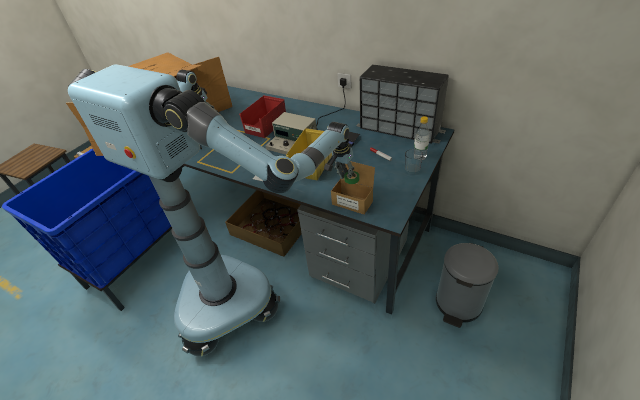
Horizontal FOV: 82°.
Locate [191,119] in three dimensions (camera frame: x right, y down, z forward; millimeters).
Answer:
(-373, -234, 1067)

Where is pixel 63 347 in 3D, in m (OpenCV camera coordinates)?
(-1.432, 0.823, 2.053)

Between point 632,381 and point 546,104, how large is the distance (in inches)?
44.62

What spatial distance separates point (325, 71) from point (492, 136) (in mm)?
986

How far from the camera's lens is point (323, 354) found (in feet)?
6.223

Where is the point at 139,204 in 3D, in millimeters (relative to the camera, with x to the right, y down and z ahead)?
(-1018, 25, 2073)

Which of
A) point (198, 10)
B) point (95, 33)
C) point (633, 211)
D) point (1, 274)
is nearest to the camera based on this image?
point (633, 211)

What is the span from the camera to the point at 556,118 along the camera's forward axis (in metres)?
1.687

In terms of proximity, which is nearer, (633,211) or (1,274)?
(633,211)

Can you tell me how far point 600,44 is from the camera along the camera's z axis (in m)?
1.440

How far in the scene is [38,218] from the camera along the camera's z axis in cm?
200.7

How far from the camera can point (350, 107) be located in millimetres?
2215

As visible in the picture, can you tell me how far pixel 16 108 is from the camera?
2952 millimetres

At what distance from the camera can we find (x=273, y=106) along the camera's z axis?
7.149 feet

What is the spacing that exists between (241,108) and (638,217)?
206.9 cm

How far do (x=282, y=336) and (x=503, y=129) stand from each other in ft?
5.156

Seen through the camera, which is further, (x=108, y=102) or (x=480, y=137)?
(x=480, y=137)

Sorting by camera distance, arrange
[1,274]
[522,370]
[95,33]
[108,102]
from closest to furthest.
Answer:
[108,102]
[522,370]
[1,274]
[95,33]

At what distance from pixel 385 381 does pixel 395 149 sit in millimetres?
1138

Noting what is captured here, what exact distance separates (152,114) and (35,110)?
2.744 meters

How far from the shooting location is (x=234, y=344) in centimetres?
197.9

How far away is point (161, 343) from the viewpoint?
2.020m

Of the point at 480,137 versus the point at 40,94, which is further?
the point at 40,94
